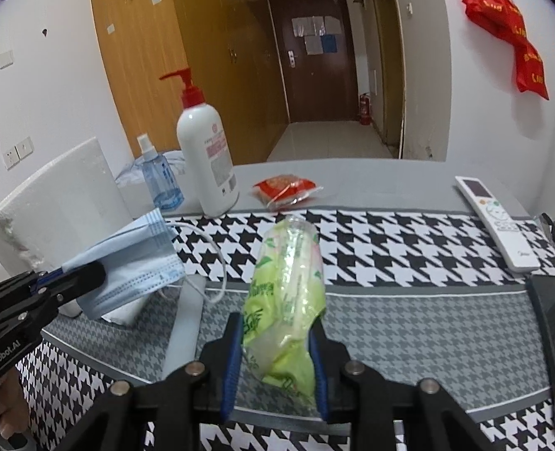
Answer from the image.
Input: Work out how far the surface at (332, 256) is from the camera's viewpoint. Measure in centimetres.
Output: Its depth is about 24.2 cm.
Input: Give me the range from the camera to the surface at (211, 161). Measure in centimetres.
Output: Around 29.5 cm.
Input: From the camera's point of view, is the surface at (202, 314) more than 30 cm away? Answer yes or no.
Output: No
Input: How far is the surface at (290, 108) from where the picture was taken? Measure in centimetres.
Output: 348.5 cm.
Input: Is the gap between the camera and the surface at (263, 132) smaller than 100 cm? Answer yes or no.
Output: No
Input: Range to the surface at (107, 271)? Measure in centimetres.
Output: Roughly 14.4 cm.
